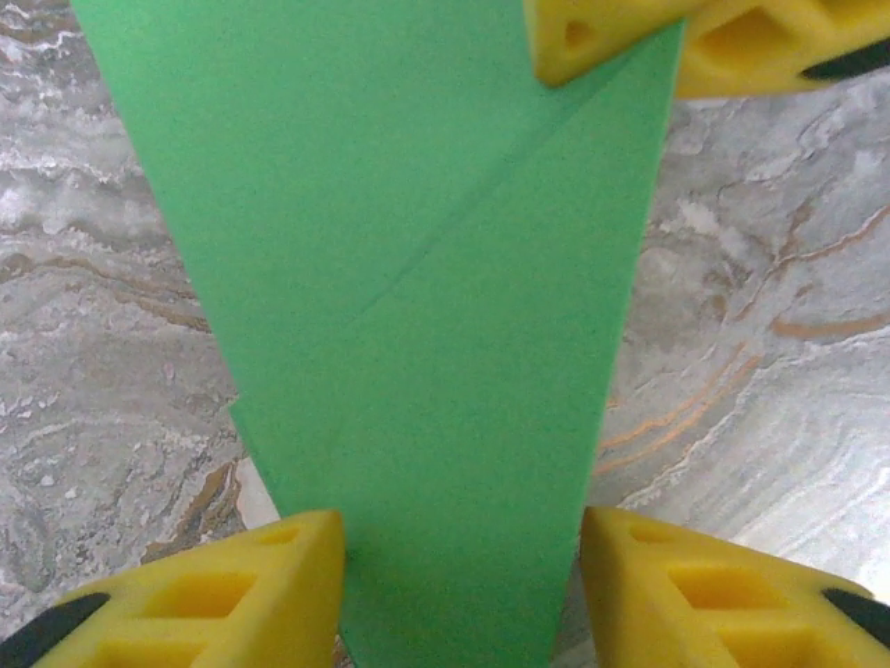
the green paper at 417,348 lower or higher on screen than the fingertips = higher
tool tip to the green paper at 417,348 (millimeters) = 33
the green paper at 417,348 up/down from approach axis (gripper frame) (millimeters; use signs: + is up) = 29
